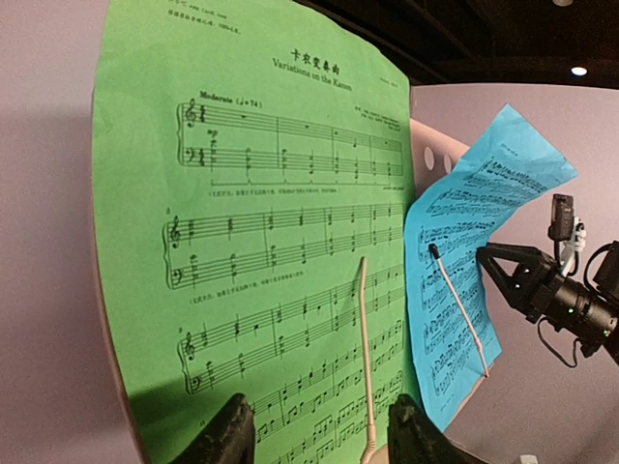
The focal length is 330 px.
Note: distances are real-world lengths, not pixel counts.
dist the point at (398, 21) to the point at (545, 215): 113.5 in.
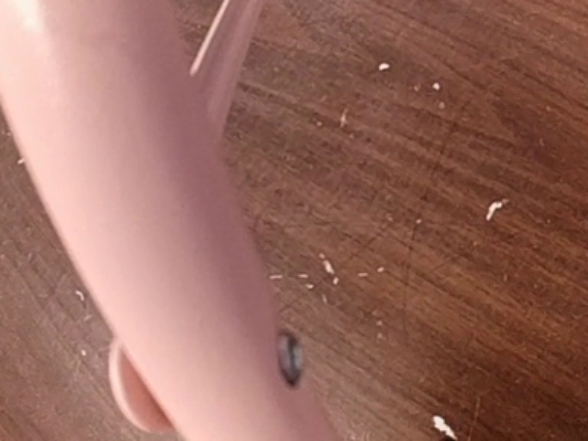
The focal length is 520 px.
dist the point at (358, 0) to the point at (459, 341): 5.3 in.
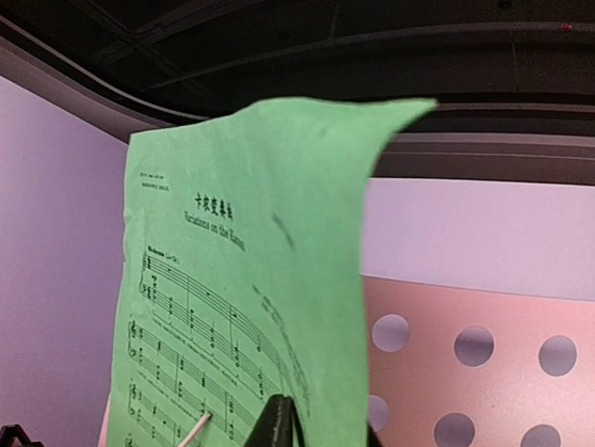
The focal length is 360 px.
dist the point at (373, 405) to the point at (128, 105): 133.4 in.
